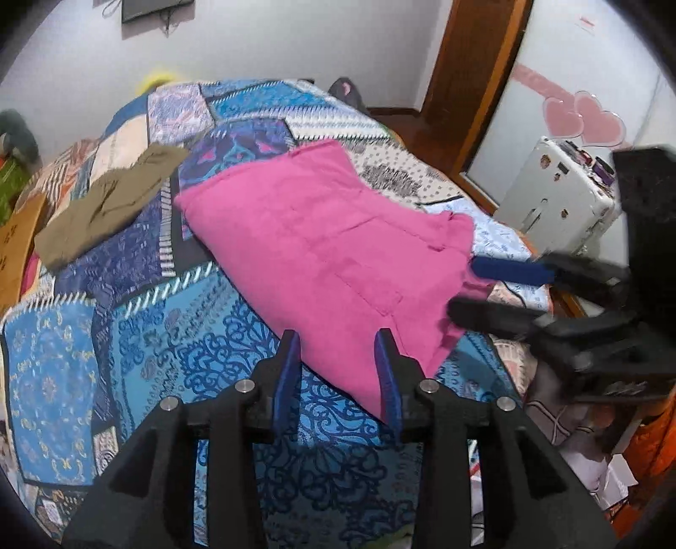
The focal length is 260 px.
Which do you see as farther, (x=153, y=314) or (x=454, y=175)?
(x=454, y=175)

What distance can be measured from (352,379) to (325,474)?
4.8 centimetres

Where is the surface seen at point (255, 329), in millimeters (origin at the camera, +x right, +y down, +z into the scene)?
(-49, 33, 143)

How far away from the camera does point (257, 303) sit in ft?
0.47

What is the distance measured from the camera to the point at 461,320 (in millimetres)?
112

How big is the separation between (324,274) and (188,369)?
0.10 m

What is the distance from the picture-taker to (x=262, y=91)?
1.791ft

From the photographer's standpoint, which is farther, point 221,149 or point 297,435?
point 221,149

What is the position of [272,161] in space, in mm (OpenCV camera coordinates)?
(-61, -102, 215)

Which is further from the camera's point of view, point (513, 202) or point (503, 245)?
point (513, 202)

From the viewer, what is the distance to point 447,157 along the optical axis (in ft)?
5.51

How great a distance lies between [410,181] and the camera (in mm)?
410

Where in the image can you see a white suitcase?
[557,198]

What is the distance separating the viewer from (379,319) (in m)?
0.13

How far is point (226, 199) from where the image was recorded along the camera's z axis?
18.1cm

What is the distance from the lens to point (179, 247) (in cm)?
20.5

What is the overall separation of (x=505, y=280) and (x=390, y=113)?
2390mm

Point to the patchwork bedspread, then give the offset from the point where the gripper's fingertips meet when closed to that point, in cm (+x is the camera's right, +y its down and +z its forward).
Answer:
[140,333], offset (-14.7, 1.0, 1.5)

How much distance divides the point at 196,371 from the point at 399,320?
11.8 cm
